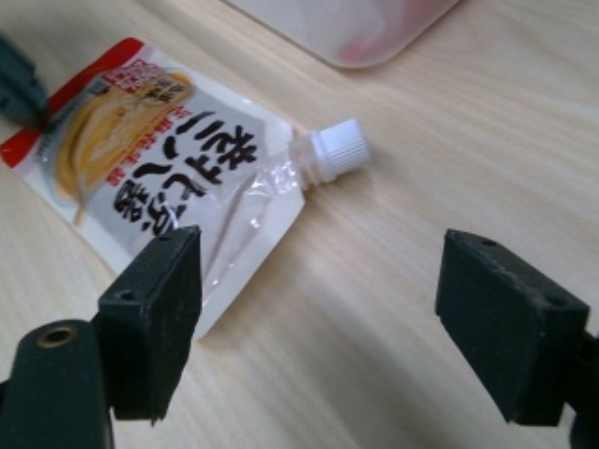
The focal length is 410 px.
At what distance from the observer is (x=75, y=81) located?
8.37 inches

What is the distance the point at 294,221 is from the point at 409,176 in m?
0.05

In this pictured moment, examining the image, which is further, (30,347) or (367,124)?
(367,124)

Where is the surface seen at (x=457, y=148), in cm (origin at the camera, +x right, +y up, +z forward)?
(6.0, 2.9, 15.8)

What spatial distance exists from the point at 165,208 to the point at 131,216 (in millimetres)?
15

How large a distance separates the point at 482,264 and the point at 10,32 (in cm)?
31.7

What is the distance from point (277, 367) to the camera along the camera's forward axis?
0.437 feet

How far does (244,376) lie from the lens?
13.4 centimetres

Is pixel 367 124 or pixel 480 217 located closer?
pixel 480 217

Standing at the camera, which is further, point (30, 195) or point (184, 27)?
point (184, 27)

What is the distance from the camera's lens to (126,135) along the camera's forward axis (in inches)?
6.72

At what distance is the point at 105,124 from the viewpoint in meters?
0.18

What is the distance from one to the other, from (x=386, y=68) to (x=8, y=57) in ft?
0.54

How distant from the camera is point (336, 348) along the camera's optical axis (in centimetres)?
13.3

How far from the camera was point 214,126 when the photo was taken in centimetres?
16.6

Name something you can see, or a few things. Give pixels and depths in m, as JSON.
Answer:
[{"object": "white cap", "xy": [337, 148], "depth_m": 0.150}, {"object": "pouch", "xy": [165, 159], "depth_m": 0.158}]

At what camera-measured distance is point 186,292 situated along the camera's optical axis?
0.272 ft

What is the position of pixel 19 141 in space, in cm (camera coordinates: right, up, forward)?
(-14.2, 4.2, 19.9)
